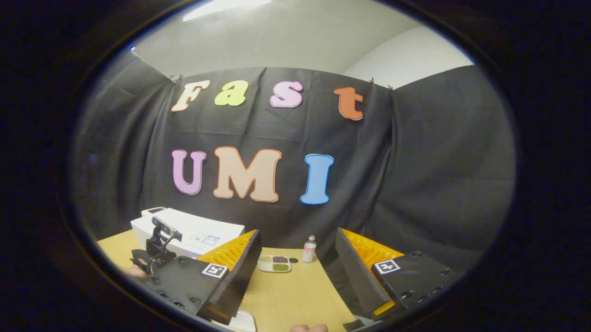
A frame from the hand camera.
- The small compartment tray seen at (274, 263): less than 0.26 meters from camera? Return a boolean.
= false
- What depth would a depth sensor at the camera report for the little bottle seen at (308, 249) (meters)?
= 0.683
- If you stretched a string from the small compartment tray seen at (274, 263) straight to the little bottle seen at (308, 249), how long would it be (meters)?
= 0.207
